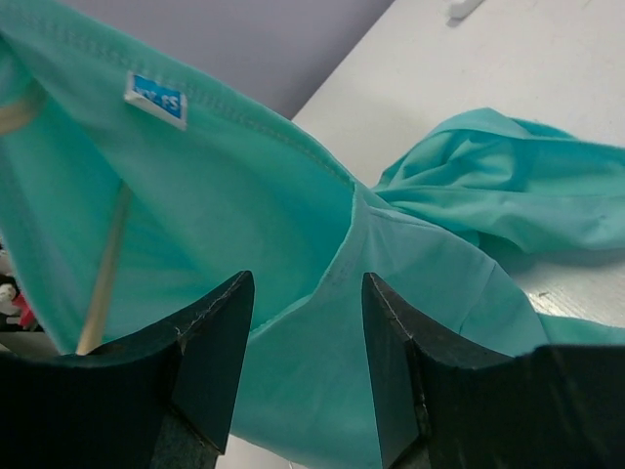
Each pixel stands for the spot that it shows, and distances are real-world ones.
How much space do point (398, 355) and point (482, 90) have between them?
1.437 ft

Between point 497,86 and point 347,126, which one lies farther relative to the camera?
point 347,126

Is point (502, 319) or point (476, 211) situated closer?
point (502, 319)

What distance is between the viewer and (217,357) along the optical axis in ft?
0.325

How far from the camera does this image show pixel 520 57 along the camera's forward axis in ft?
1.386

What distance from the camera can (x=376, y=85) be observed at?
59.1 cm

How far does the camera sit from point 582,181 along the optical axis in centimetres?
30.6

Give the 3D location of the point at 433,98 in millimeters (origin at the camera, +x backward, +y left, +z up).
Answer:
(-487, -143, 170)

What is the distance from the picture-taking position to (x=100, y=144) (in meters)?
0.161

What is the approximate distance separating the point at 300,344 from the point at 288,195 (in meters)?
0.072

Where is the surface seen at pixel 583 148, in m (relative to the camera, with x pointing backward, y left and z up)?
(-0.303, -0.210, 0.067)

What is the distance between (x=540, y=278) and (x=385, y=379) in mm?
255

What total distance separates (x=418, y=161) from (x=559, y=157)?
115 millimetres

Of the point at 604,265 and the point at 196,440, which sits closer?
the point at 196,440

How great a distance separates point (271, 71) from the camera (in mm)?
713

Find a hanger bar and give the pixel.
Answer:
[103, 275]

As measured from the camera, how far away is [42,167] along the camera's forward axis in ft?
0.514

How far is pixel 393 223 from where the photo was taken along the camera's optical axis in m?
0.190
